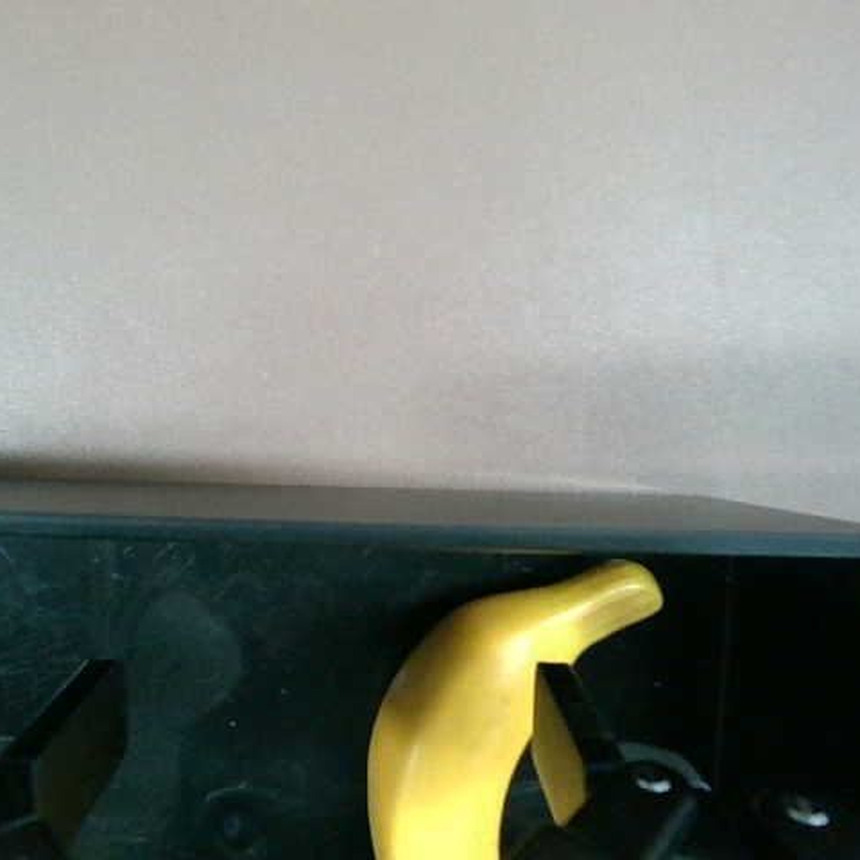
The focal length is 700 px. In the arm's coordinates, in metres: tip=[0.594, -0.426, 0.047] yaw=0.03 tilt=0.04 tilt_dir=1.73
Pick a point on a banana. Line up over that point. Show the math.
Banana: pixel (484, 719)
Going straight down, the gripper lands at: (341, 631)
Gap right in the image: about 0.040 m
Gap up in the image: about -0.013 m
Image right, in the arm's axes = (cos(yaw), sin(yaw)) = (cos(0.03), sin(0.03)) = (1.000, 0.030)
Image up, in the arm's axes = (-sin(yaw), cos(yaw)) = (-0.030, 1.000)
Move = gap right * image right + gap up * image up = 0.040 * (1.000, 0.030) + (-0.013) * (-0.030, 1.000) = (0.040, -0.012) m
Target = tip + move = (0.594, -0.426) + (0.040, -0.012) = (0.634, -0.438) m
Length of the move = sqrt(0.040^2 + (-0.012)^2) = 0.042 m
Already lined up (within 0.02 m)? 0.042 >= 0.02, so no
